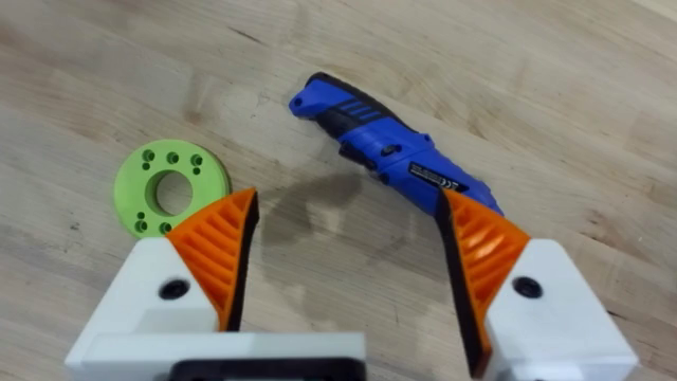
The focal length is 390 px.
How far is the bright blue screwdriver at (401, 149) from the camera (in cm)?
31.9
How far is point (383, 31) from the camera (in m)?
0.346
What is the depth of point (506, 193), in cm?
35.2
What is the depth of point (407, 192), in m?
0.315
